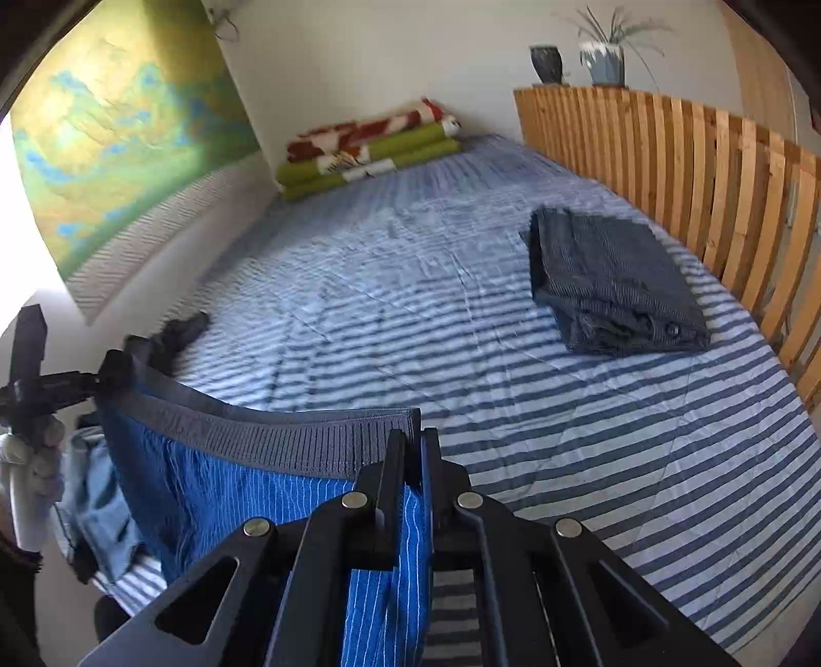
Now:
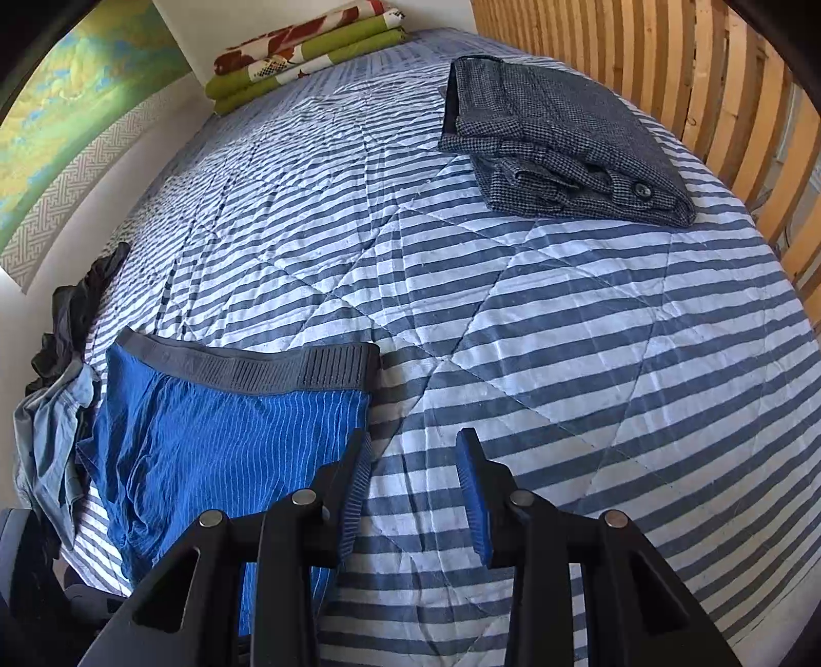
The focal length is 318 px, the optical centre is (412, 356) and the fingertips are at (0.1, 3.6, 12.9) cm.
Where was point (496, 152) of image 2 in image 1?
[576, 308]
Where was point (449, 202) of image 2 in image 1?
[539, 343]
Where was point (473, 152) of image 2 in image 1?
[559, 306]
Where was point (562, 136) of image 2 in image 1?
[621, 293]
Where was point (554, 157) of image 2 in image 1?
[615, 311]
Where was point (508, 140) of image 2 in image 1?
[584, 298]
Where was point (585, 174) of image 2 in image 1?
[635, 322]
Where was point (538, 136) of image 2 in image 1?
[604, 295]
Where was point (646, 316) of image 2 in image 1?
[672, 424]
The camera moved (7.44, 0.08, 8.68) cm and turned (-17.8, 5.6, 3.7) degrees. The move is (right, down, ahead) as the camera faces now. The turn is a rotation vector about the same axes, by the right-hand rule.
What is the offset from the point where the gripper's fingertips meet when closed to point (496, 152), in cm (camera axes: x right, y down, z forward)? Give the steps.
Same point in image 1: (576, 308)
Lens distortion: too large to triangulate
Depth by eye ≈ 19.3 cm
Right of the camera ≈ 6.3 cm
Down from the camera ≈ -15.1 cm
Offset = (right, down, depth) − fingertips = (6.3, -15.1, 19.3) − (0.1, 3.6, 12.9) = (6.2, -18.7, 6.4) cm
If I closed now, would that point be between the fingertips? no
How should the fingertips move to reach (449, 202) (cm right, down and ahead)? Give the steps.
Same point in image 1: (539, 343)
Lens distortion: too large to triangulate
Depth by eye ≈ 24.0 cm
Right of the camera ≈ 3.1 cm
Down from the camera ≈ -12.7 cm
Offset = (right, down, depth) − fingertips = (3.1, -12.7, 24.0) − (0.1, 3.6, 12.9) = (3.0, -16.3, 11.1) cm
If I closed now, would that point be between the fingertips? no
